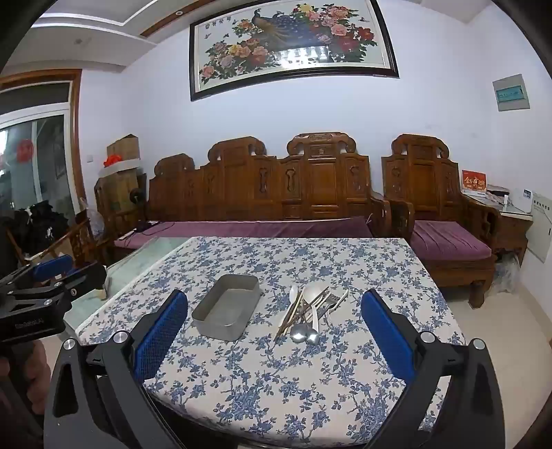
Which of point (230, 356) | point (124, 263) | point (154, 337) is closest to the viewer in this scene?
point (154, 337)

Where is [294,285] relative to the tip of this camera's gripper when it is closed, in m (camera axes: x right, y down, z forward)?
(0.058, 0.123, 0.507)

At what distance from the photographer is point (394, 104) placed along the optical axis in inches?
47.82

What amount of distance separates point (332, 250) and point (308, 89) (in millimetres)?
1295

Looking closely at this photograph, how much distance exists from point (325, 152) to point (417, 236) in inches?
34.75

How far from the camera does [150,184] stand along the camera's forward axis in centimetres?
196.0

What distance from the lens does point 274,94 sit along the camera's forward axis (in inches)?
56.55

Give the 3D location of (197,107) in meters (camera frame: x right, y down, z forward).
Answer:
(-0.713, -1.157, 1.623)

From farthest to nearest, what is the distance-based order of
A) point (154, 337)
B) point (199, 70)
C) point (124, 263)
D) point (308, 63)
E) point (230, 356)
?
point (199, 70) > point (308, 63) > point (124, 263) > point (230, 356) > point (154, 337)

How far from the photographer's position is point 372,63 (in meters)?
1.122

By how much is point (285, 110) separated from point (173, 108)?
3.784ft

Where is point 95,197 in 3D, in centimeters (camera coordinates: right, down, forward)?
(-197.7, -39.0, 169.8)

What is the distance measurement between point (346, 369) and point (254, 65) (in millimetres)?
1979

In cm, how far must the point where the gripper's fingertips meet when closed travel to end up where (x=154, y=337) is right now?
7.8

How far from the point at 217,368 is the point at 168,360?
122mm

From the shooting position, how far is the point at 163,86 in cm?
160.4

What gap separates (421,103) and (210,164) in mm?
1865

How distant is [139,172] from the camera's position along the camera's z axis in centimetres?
200.9

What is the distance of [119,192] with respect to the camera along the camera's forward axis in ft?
5.504

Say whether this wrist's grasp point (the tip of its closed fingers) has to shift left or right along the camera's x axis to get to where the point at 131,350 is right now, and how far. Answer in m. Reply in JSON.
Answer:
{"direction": "left", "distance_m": 0.058}

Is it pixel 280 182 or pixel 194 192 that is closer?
pixel 280 182

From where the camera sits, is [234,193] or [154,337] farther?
[234,193]

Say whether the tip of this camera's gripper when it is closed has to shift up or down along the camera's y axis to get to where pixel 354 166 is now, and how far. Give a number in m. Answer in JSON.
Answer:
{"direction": "up", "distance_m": 0.525}

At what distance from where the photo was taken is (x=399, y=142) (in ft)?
4.247

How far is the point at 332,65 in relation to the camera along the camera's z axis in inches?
48.17

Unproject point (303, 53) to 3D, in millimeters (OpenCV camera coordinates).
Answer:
(232, -1432, 1238)

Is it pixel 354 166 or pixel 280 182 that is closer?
pixel 354 166
